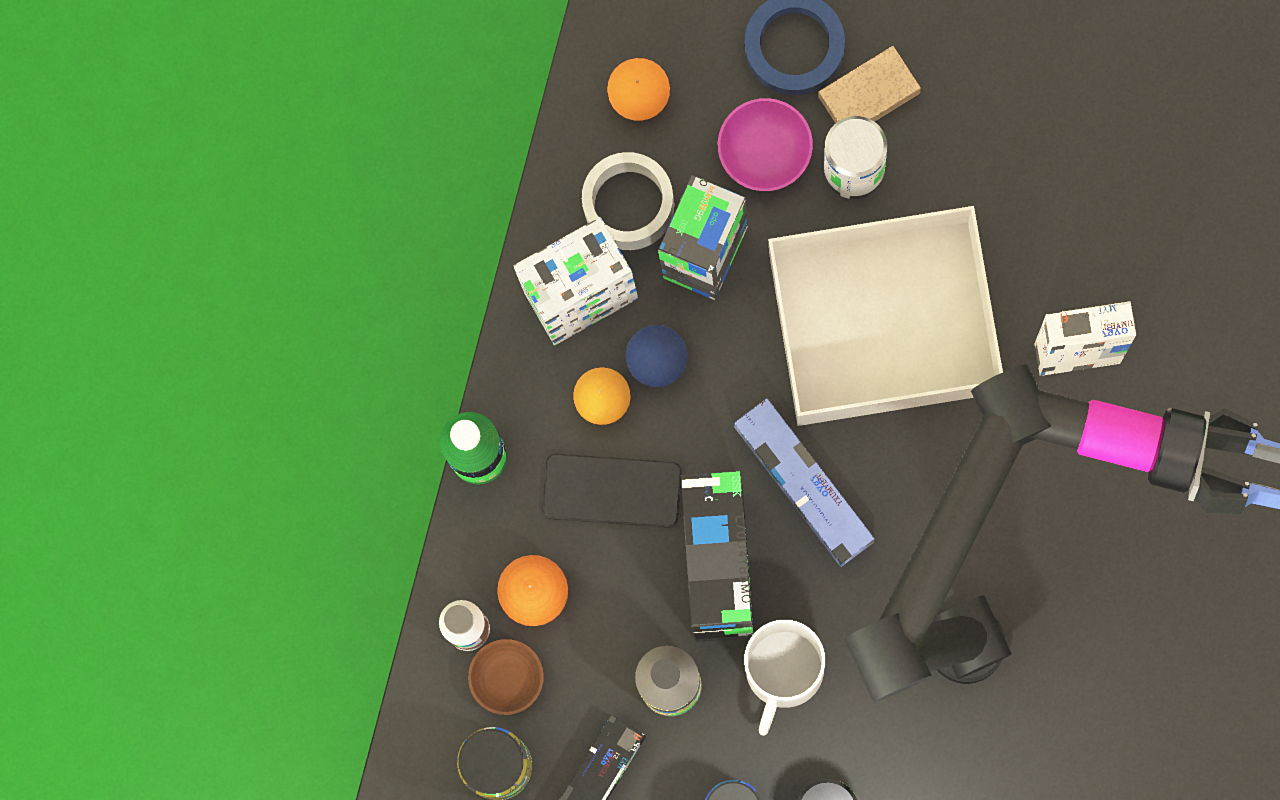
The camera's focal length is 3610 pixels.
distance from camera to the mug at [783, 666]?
Roughly 3.86 m.

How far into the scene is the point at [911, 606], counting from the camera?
It's about 3.47 m away.

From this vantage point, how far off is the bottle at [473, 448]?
It's about 3.76 m away.

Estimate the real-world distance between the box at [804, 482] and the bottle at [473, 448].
Straight line: 0.36 m.

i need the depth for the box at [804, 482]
It's about 3.85 m away.

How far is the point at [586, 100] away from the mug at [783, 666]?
About 0.66 m apart.

